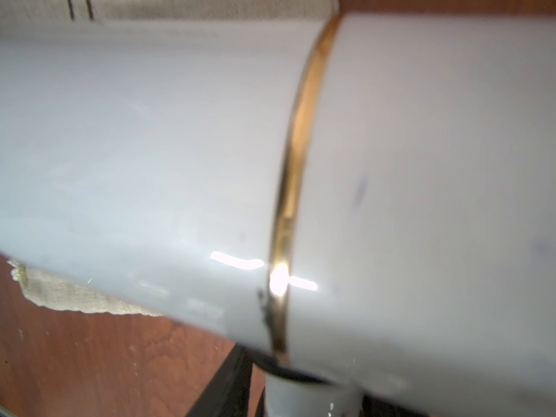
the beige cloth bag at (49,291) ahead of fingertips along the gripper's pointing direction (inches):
2.1
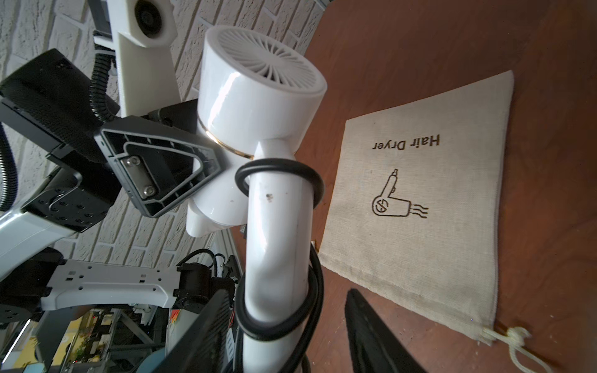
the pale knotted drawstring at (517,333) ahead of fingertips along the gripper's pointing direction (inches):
1.5
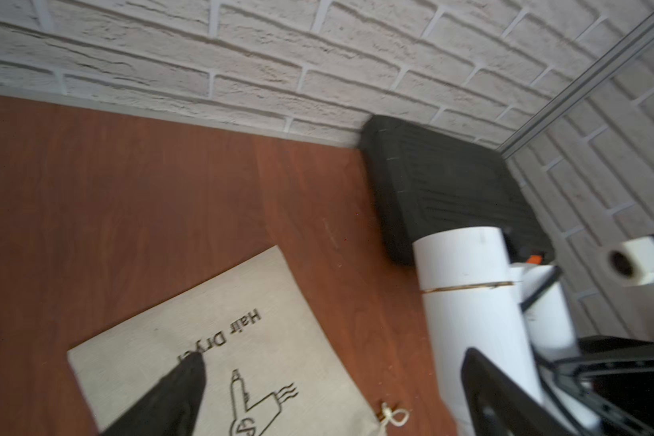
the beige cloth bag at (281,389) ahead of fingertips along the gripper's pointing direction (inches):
4.3
